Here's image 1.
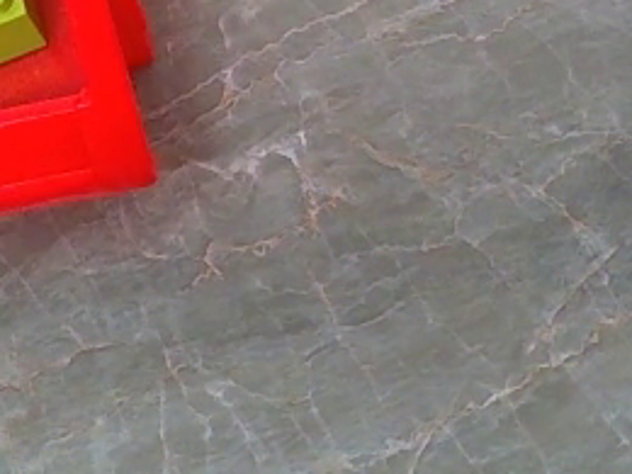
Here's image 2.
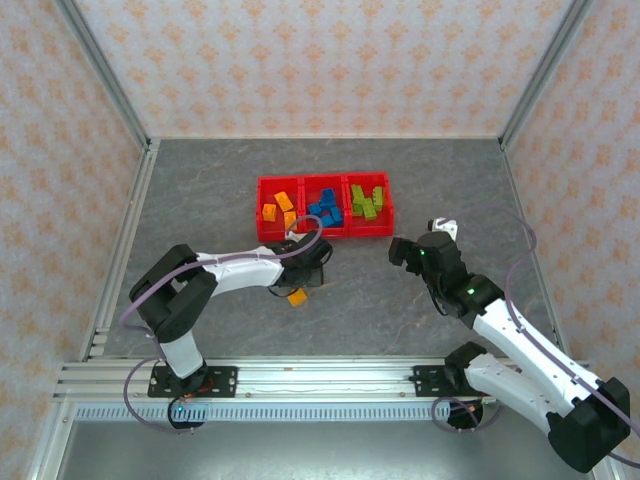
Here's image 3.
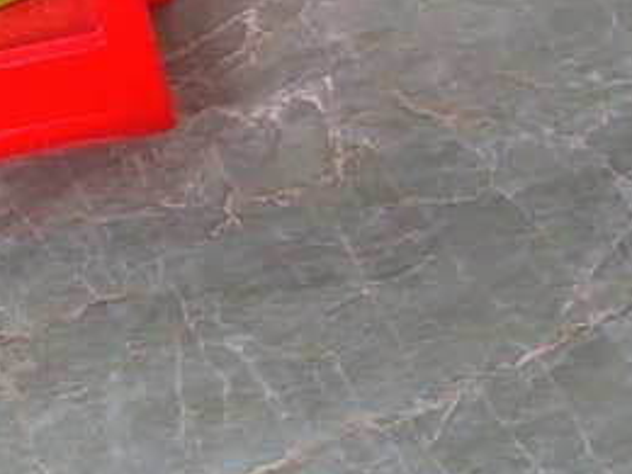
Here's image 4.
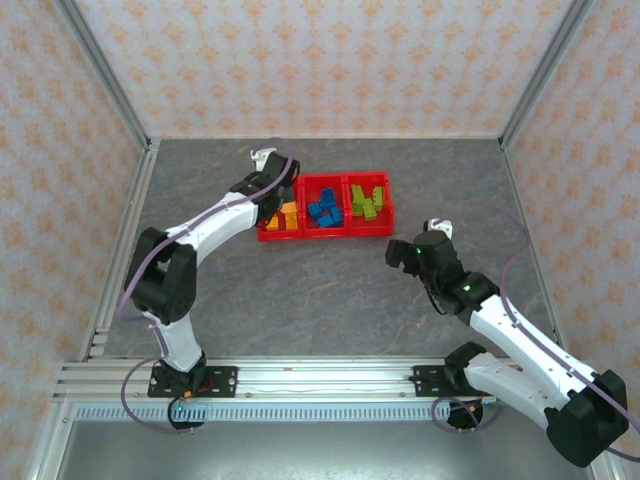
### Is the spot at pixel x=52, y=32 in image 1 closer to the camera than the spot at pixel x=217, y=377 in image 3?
no

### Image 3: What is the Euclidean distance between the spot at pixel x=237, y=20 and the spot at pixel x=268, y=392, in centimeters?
about 10.9 centimeters

